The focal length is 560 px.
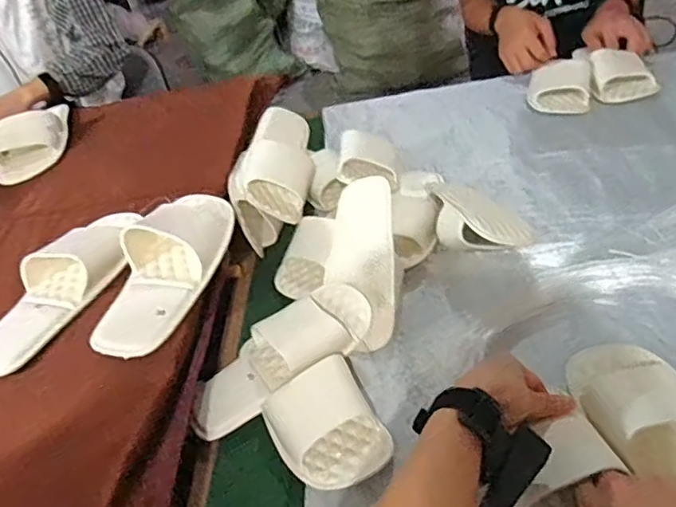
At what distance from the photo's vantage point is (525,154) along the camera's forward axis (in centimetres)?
89.7

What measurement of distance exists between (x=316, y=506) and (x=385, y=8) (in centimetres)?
232.1

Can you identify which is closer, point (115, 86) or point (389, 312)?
point (389, 312)

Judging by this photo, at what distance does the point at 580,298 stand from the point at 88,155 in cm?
80.9

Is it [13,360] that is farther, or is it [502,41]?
[502,41]

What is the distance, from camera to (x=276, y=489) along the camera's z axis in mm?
548

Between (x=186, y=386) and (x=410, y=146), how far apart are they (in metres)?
0.596

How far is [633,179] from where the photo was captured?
2.612 ft

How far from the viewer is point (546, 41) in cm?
109.3

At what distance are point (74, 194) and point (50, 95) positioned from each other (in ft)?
1.307

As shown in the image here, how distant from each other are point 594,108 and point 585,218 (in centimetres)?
30.0

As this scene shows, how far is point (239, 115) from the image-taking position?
3.177 feet

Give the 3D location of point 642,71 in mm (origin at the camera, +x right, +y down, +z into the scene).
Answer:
(527, -316, 978)

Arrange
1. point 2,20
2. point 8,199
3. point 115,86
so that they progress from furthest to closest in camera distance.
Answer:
point 115,86 > point 2,20 > point 8,199

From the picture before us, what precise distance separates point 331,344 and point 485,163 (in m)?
0.449

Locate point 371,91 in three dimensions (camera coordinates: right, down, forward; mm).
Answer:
(159, -759, 2640)

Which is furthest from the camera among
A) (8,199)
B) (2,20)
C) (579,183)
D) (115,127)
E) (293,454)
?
(2,20)

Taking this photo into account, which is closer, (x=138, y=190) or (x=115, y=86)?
(x=138, y=190)

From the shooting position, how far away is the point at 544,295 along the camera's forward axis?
65.9cm

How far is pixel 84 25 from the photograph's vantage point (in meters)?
1.204

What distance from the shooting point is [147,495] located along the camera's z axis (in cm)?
45.9

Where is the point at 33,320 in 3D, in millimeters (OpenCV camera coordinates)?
(-342, 76, 635)

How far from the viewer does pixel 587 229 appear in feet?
2.390
